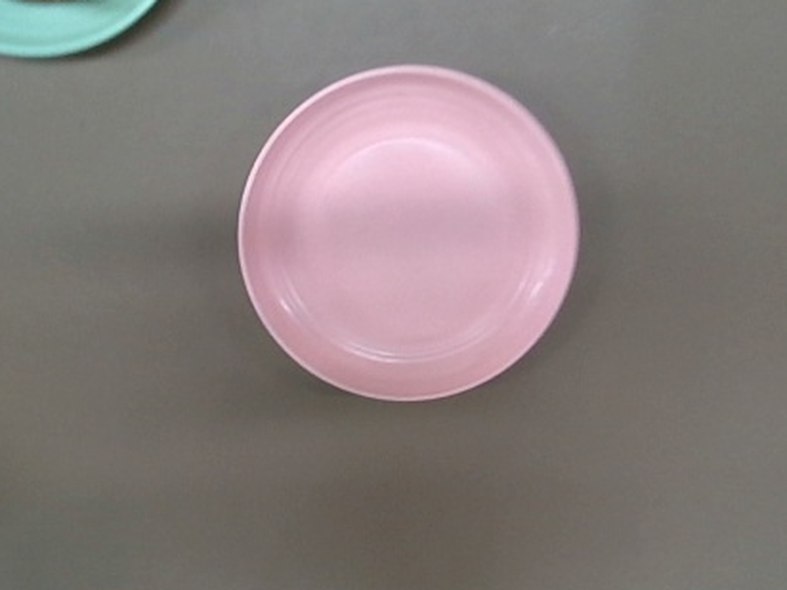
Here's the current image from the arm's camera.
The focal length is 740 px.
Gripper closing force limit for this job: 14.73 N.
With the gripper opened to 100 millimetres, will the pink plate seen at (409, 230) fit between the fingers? No
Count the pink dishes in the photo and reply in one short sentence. There is one pink dish.
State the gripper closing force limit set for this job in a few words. 14.73 N
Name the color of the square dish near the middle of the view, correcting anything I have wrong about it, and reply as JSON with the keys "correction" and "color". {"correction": "The dish near the middle is round, not square.", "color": "pink"}
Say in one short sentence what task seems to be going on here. It may be a tableware handling task, though no action is clearly visible.
